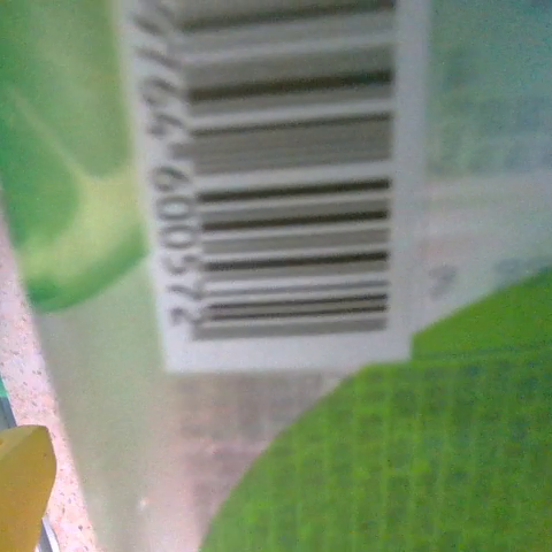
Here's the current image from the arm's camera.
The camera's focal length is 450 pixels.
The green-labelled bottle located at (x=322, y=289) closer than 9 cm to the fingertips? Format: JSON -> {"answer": true}
